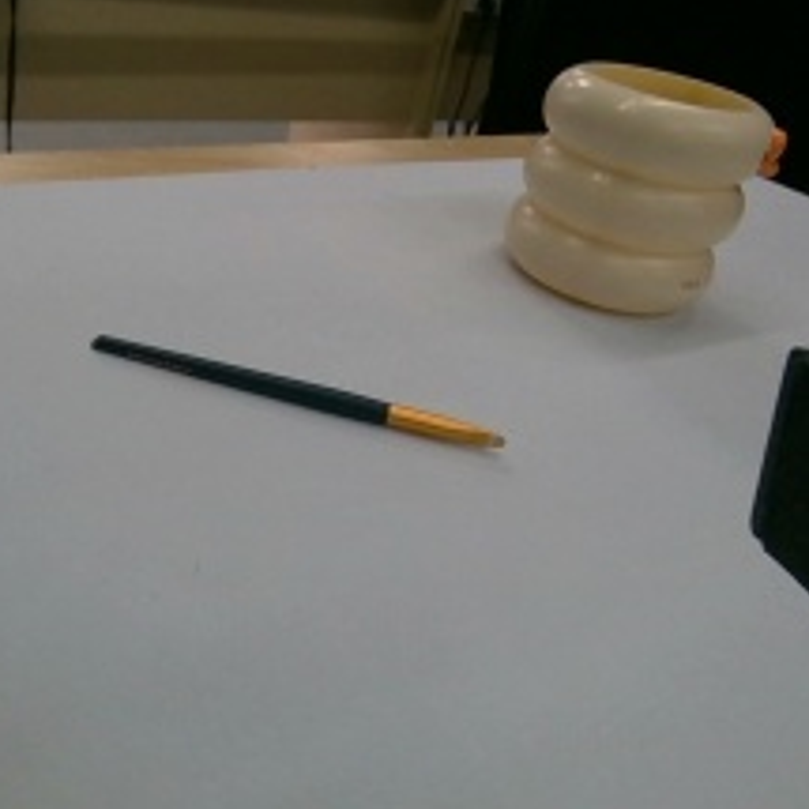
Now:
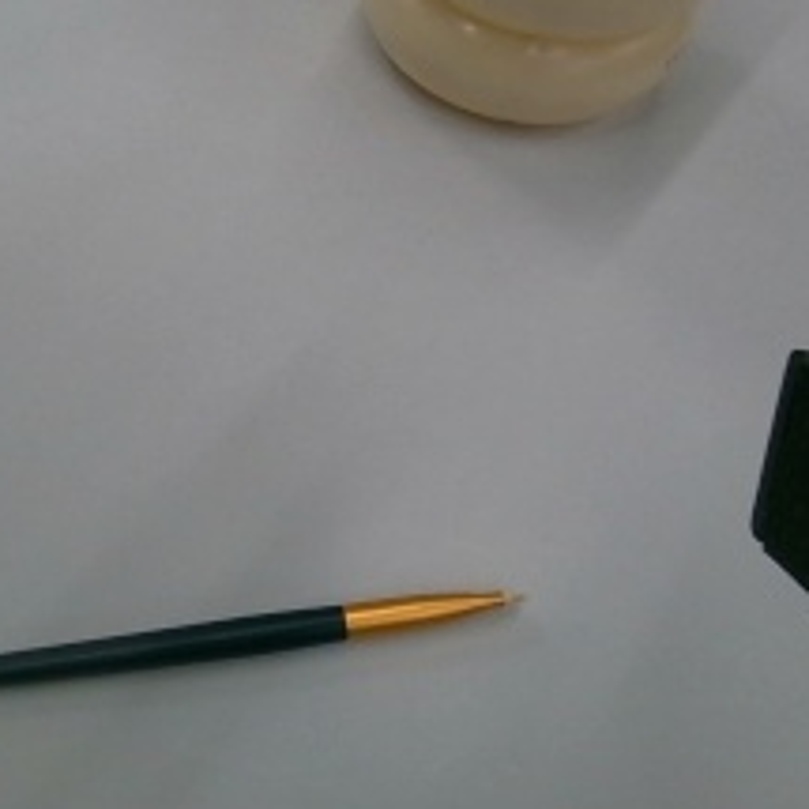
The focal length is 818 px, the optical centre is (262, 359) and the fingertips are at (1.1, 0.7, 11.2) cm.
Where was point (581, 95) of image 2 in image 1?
[626, 286]
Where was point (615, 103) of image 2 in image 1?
[651, 302]
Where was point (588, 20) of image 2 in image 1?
[632, 231]
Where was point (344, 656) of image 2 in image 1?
[380, 438]
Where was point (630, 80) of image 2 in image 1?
[663, 288]
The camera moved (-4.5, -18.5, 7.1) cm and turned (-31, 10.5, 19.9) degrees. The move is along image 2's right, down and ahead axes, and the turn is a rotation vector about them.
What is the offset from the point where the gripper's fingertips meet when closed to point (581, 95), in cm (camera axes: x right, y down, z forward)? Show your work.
Same point in image 1: (626, 286)
Lens distortion: small
With the camera's turn undone = (626, 286) rotated by (31, -10.5, -19.9) degrees = (387, -337)
Shift in y = -337 - 95 = -432 px
Pixels from centre = -337 - 359 = -696 px
Depth = (focal length * move down - pixels from centre * move ahead) / shift = (818 * (-18.5) - (-696) * 7.1) / (-432) = (-15133 - (-4941.6)) / (-432) = -10191.4 / (-432) = 23.6 cm
Right of the camera = (x - centre x) * depth / focal length = (581 - 262) * 23.6 / 818 = 9.2 cm
Down from the camera = (y - centre y) * depth / focal length = (95 - 359) * 23.6 / 818 = -7.6 cm
From the fingertips = (right, down, depth) - fingertips = (9.2, -7.6, 23.6) - (1.1, 0.7, 11.2) = (8.1, -8.3, 12.4) cm
Between the fingers? no
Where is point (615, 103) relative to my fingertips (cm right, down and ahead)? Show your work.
Same point in image 1: (651, 302)
Lens distortion: small
With the camera's turn undone = (651, 302) rotated by (31, -10.5, -19.9) degrees = (418, -322)
Shift in y = -322 - 103 = -425 px
Pixels from centre = -322 - 359 = -681 px
Depth = (focal length * move down - pixels from centre * move ahead) / shift = (818 * (-18.5) - (-681) * 7.1) / (-425) = (-15133 - (-4835.1)) / (-425) = -10297.9 / (-425) = 24.2 cm
Right of the camera = (x - centre x) * depth / focal length = (615 - 262) * 24.2 / 818 = 10.4 cm
Down from the camera = (y - centre y) * depth / focal length = (103 - 359) * 24.2 / 818 = -7.6 cm
From the fingertips = (right, down, depth) - fingertips = (10.4, -7.6, 24.2) - (1.1, 0.7, 11.2) = (9.3, -8.3, 13.0) cm
Between the fingers? no
